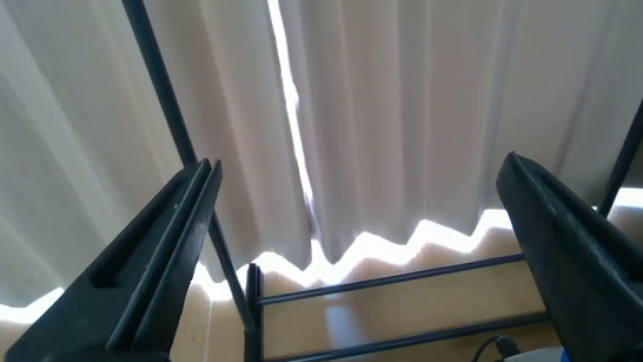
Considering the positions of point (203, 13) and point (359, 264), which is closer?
point (203, 13)

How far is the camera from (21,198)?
835mm

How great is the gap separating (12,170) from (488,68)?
0.973 meters

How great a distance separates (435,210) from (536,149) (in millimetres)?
280

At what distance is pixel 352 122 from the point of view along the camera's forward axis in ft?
2.693

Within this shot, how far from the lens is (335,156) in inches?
33.35

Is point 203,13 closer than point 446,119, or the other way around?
point 203,13

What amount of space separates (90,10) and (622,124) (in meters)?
1.128

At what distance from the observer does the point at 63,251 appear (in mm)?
944

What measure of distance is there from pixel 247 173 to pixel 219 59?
264 millimetres

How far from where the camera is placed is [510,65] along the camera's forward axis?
781mm

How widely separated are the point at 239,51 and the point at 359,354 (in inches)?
25.73

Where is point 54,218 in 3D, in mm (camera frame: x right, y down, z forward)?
(-612, 87, 893)

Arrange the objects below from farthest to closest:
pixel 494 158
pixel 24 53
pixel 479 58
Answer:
pixel 494 158, pixel 479 58, pixel 24 53

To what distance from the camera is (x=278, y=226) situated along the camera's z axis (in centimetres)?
96.3

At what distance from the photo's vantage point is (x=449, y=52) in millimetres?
747

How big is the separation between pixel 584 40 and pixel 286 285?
2.782ft

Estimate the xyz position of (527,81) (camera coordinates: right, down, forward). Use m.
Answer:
(0.433, -0.209, 0.812)

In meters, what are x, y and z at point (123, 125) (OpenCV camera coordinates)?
(-0.392, -0.109, 0.770)

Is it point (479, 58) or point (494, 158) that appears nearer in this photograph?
point (479, 58)

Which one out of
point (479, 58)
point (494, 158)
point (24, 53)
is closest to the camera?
point (24, 53)

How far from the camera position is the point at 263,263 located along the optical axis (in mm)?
1043

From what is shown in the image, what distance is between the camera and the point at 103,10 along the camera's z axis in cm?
63.6
